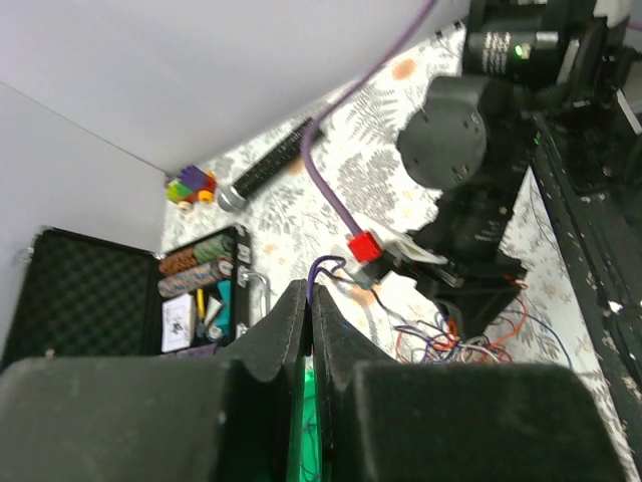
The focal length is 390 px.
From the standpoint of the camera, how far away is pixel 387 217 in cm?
55.8

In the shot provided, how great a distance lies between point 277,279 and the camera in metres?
0.63

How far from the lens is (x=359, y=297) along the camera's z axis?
1.771 ft

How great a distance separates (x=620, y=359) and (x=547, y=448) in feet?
1.48

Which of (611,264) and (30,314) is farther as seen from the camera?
(30,314)

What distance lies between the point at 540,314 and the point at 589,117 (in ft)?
0.75

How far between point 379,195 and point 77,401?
0.57 metres

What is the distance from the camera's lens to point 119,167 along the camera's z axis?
2.783 feet

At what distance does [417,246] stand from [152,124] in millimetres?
685

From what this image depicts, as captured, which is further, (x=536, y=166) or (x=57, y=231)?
(x=57, y=231)

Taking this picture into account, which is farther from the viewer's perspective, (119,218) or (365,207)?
(119,218)

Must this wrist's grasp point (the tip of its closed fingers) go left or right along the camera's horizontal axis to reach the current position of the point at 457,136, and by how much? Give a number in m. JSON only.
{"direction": "right", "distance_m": 0.087}

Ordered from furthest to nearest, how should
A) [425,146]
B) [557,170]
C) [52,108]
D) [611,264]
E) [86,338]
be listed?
[52,108] > [86,338] > [557,170] > [611,264] > [425,146]

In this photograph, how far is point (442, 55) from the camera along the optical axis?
0.60 metres

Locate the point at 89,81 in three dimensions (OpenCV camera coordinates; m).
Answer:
(-0.404, -0.294, 0.704)

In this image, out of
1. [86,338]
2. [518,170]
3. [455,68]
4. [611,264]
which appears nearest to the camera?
[518,170]

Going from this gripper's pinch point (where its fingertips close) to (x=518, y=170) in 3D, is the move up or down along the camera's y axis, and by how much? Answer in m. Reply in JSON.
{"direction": "up", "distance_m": 0.072}

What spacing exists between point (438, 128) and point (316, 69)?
21.07 inches

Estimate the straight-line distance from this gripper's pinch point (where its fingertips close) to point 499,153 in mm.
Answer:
166

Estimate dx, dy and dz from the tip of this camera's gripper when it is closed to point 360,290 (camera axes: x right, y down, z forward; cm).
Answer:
(6.7, 4.5, 39.4)

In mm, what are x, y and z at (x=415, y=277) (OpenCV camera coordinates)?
(84, 27, 321)

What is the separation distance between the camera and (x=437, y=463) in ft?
0.10

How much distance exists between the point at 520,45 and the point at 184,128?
0.70 meters

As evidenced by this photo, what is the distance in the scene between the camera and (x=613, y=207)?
41.0cm

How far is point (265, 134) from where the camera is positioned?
781 millimetres

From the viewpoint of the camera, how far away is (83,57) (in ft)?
2.17

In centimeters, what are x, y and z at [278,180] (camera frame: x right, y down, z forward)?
(-6.3, -11.6, 71.3)
